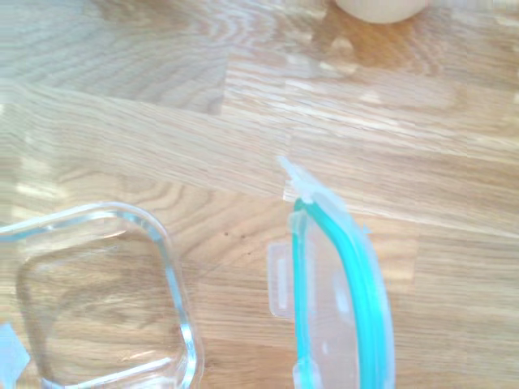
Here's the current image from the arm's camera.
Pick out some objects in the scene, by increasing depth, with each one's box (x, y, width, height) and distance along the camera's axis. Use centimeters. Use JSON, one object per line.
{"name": "light blue plastic piece", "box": [0, 323, 30, 66], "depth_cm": 32.1}
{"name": "clear glass food container", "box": [0, 203, 204, 186], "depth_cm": 32.8}

